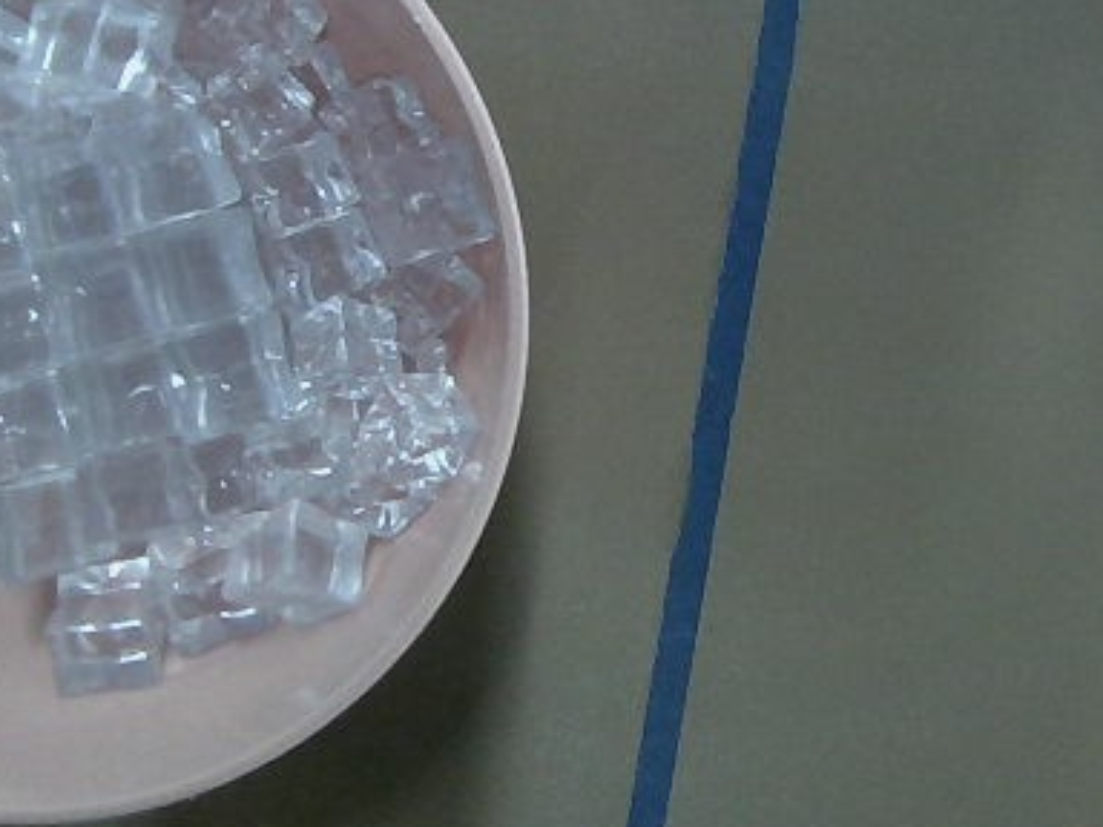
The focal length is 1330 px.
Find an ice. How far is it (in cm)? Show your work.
Position in the image: (107, 630)
Opposite edges: (100, 564), (112, 687)
Size in the image = √((112 - 100)² + (687 - 564)²) = 124 px
Actual size ≈ 2.8 cm
Depth = focal length × actual size / size in the image = 1330 × 2.8 / 124 = 30.0 cm
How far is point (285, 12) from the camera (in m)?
0.307
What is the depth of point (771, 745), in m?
0.356
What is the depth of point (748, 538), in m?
0.354
